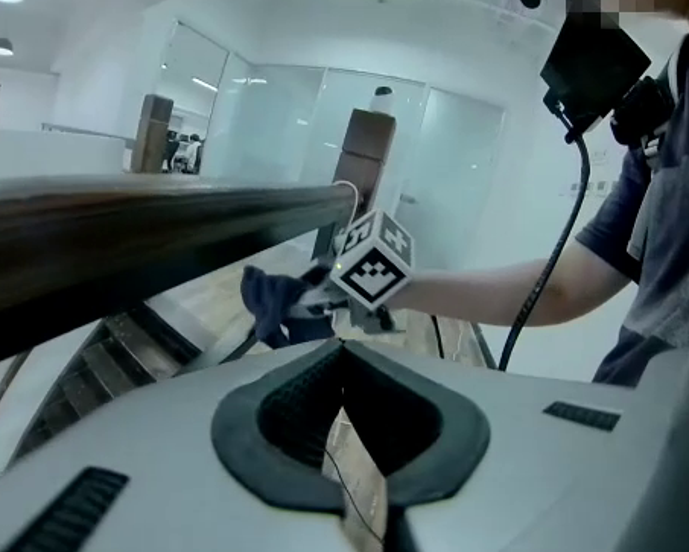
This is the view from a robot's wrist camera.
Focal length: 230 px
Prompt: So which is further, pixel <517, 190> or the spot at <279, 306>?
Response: Pixel <517, 190>.

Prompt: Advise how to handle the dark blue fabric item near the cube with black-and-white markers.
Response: Pinch it gently by a loose fold, since it looks soft and flexible.

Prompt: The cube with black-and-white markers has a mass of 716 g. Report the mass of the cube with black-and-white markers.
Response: The cube's mass is 716 g.

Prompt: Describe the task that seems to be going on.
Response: Someone seems to be wiping or cleaning around a staircase railing with a dark blue fabric item, using a hand-held gripper.

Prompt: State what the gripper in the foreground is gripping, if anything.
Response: Nothing that can be seen

